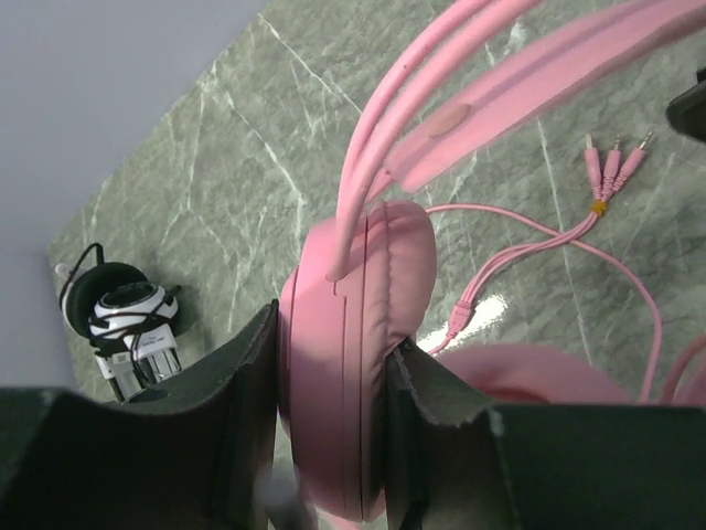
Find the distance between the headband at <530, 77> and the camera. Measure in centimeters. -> 9.4 cm, roughly.
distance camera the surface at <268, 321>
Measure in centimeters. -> It's 12.5 cm away.
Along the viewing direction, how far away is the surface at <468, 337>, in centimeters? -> Looks like 37.6 cm.
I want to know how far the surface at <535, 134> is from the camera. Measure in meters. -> Looks like 0.368 m.
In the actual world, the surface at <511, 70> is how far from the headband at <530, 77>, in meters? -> About 0.005 m.
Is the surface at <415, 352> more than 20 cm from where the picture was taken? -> No.
